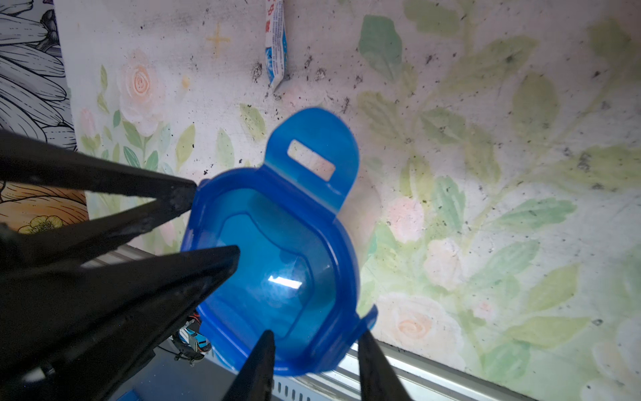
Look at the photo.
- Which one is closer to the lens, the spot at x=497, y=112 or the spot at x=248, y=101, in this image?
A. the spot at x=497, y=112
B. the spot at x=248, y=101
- A
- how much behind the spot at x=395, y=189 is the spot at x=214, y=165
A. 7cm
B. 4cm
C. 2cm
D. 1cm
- A
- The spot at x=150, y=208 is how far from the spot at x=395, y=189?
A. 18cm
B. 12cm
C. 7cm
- A
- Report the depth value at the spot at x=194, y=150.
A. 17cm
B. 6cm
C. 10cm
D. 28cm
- D
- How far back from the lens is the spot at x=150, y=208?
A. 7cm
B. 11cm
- B
